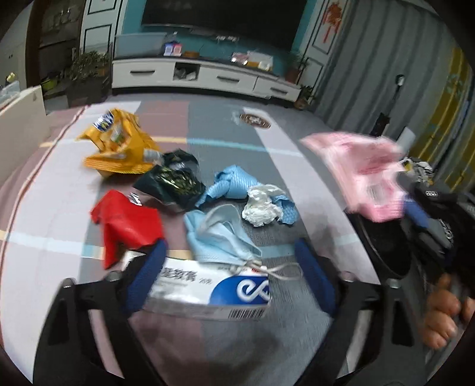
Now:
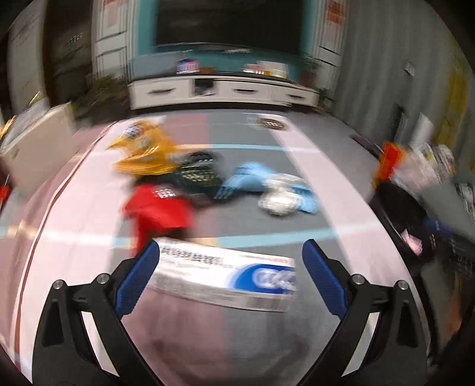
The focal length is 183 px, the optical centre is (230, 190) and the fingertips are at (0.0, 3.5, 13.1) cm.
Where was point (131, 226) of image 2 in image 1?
[102, 233]
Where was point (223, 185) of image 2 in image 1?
[201, 192]
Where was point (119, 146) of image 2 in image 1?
[92, 136]
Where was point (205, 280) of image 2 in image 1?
[184, 296]
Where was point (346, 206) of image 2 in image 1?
[324, 218]
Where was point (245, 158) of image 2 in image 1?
[223, 158]
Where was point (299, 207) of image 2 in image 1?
[277, 218]
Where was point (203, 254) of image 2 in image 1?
[181, 270]
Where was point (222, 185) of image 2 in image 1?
[199, 192]
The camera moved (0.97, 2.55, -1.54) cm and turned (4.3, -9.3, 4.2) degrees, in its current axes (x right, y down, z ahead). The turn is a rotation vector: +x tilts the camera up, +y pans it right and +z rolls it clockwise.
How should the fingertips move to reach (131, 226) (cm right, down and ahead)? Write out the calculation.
Same point in image 1: (102, 233)
Lens distortion: too large to triangulate
Depth by eye ~ 19.8 cm
Right of the camera ~ -12.1 cm
Down from the camera ~ 4.4 cm
From the fingertips = (right, down, depth) - fingertips = (-12.1, 4.4, 19.8) - (0.0, 3.5, 13.1) = (-12.1, 0.9, 6.7) cm
Between the fingers? no
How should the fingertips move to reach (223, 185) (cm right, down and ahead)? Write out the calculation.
Same point in image 1: (201, 192)
Lens distortion: small
Without the rotation = (201, 192) rotated by (-4.3, 9.3, -4.2) degrees = (232, 207)
Disparity in y = 207 - 185 = 22 px
Pixels from centre = 207 - 190 = 17 px
Depth = (focal length * move down - pixels from centre * move ahead) / disparity = (183 * 2.55 - 17 * (-1.54)) / 22 = (466.65 - (-26.18)) / 22 = 492.83 / 22 = 22.4 cm
Right of the camera = (x - centre x) * depth / focal length = (223 - 230) * 22.4 / 183 = -0.9 cm
Down from the camera = (y - centre y) * depth / focal length = (185 - 190) * 22.4 / 183 = -0.6 cm
From the fingertips = (right, down, depth) - fingertips = (-0.9, -0.6, 22.4) - (0.0, 3.5, 13.1) = (-0.9, -4.1, 9.3) cm
Between the fingers? no
